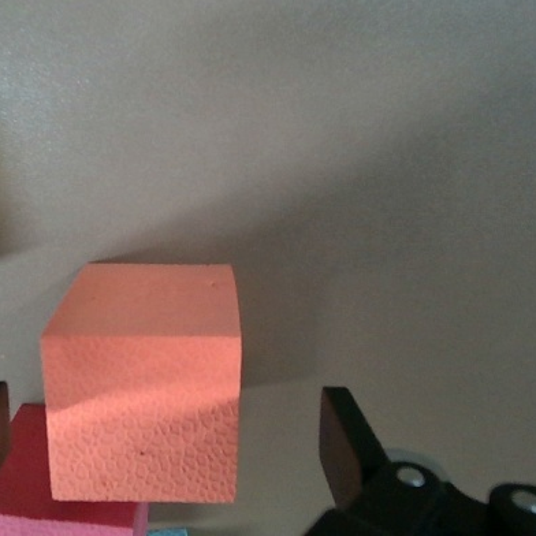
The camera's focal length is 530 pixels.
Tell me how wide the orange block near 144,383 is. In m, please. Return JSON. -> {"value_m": 0.059}
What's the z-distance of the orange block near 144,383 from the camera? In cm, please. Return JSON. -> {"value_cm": 16.0}
